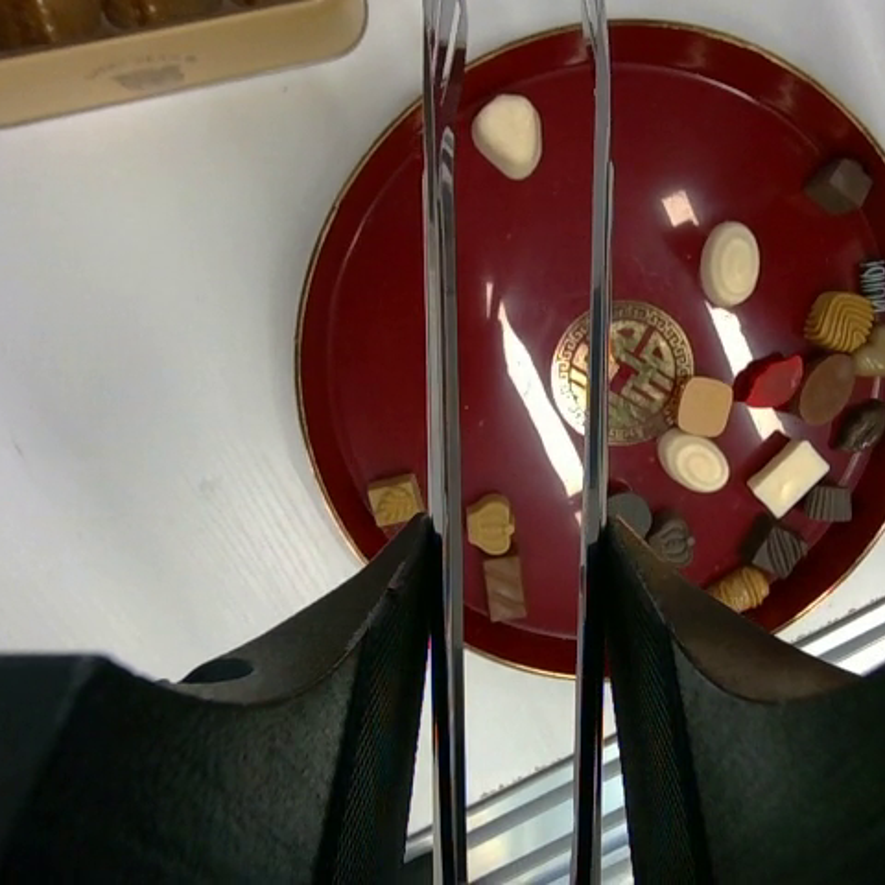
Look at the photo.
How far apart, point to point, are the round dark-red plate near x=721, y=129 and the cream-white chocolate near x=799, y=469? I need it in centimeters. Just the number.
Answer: 16.5
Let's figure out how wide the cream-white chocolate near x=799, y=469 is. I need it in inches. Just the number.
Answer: 0.9
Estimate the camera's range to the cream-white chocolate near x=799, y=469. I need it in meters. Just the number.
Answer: 0.354
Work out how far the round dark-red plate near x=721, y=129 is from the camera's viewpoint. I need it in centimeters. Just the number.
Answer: 33.3
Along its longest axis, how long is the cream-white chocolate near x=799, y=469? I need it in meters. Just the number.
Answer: 0.037
